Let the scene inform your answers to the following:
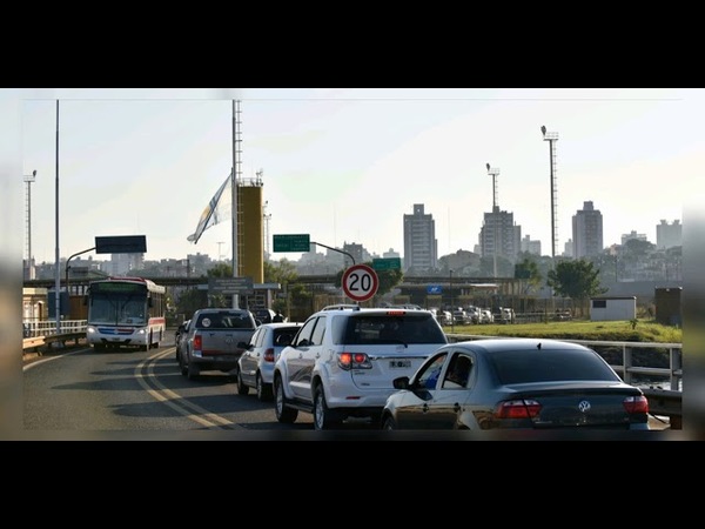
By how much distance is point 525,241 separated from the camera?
2669 cm

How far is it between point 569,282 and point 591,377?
25.4 metres

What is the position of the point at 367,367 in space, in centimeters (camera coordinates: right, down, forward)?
(20, 139, 1507)

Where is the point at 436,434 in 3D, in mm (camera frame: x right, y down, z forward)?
(581, 1174, 7707)

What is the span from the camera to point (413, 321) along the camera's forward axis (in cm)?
1552

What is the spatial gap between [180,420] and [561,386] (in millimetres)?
9701

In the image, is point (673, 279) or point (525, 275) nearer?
point (673, 279)

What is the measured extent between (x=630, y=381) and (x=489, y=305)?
2683 centimetres

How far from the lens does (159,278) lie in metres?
59.7

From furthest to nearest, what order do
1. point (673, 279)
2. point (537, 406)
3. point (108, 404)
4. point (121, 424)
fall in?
1. point (108, 404)
2. point (121, 424)
3. point (673, 279)
4. point (537, 406)

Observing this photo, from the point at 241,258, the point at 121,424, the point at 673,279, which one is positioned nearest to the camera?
the point at 673,279

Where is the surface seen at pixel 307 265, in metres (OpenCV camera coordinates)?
(-2.38, 0.03, 58.56)

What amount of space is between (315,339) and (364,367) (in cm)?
163

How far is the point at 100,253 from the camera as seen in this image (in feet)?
162

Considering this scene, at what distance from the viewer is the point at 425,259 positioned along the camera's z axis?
106ft

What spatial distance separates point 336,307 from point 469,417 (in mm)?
7480

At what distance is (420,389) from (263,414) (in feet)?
28.0

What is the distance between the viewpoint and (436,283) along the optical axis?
37750 mm

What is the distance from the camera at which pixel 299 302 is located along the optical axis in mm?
58625

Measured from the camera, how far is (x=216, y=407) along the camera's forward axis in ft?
67.1

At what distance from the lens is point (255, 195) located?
3734cm

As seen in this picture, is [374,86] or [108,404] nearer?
[374,86]

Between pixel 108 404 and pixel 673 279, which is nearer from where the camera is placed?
pixel 673 279
